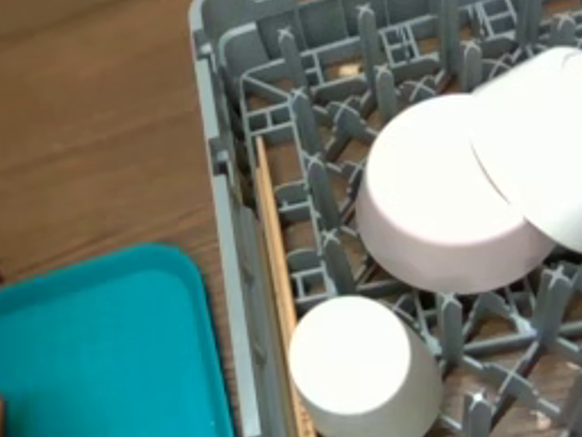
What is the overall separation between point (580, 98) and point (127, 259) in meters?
0.311

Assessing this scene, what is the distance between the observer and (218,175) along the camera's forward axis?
0.446 m

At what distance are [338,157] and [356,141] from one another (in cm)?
1.7

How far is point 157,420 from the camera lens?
1.574 ft

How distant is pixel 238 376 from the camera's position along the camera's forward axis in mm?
378

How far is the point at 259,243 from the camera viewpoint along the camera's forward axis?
1.575ft

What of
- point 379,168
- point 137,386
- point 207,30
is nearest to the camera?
point 379,168

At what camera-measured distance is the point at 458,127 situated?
0.431m

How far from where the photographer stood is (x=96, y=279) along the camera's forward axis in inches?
21.30

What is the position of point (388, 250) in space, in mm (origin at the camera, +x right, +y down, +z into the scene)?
(54, 19, 435)

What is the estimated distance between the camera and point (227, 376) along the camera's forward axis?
48.7 cm

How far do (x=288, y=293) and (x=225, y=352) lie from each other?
60mm

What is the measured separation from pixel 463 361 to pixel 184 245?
0.215 meters

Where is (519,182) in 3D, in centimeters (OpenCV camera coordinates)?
(11.4, -1.8, 40.0)

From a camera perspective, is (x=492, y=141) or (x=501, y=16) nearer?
(x=492, y=141)

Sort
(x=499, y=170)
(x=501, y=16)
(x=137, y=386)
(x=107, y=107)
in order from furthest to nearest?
(x=107, y=107) → (x=501, y=16) → (x=137, y=386) → (x=499, y=170)

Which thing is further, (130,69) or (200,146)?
(130,69)

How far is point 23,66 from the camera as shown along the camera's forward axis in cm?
68.6

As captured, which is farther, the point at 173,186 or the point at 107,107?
the point at 107,107

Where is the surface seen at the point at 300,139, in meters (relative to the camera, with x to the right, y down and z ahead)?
(0.004, -0.055, 0.530)

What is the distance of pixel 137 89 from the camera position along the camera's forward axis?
638 mm

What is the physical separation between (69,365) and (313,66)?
29.5 centimetres

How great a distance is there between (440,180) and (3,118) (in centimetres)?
42.7
